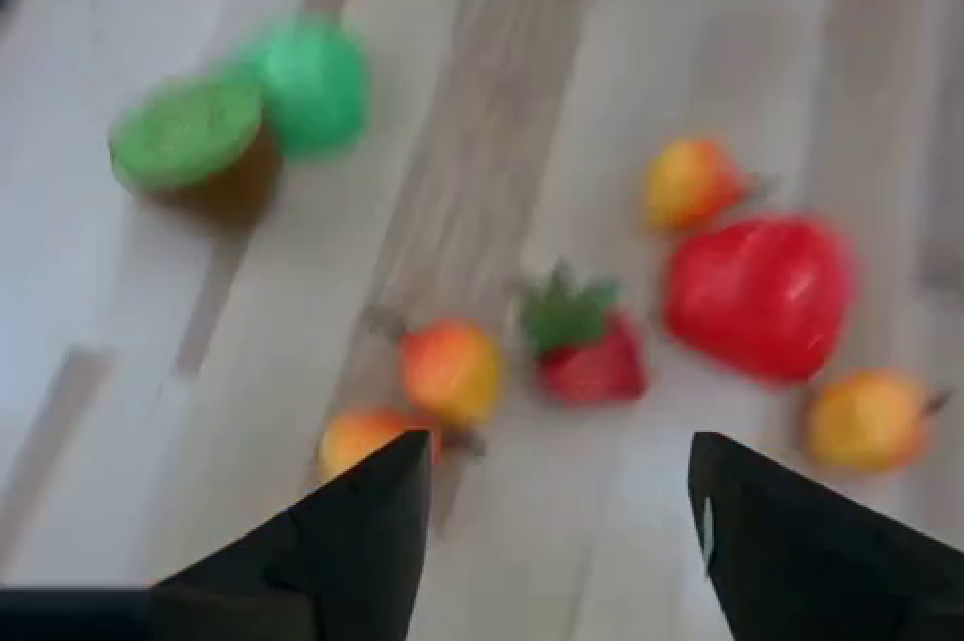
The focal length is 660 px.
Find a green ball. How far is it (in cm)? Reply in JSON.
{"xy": [307, 80], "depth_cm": 21.7}
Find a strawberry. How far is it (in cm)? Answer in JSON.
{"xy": [583, 347], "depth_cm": 18.6}
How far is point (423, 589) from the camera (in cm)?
19.5
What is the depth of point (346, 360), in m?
0.213
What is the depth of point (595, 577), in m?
0.196
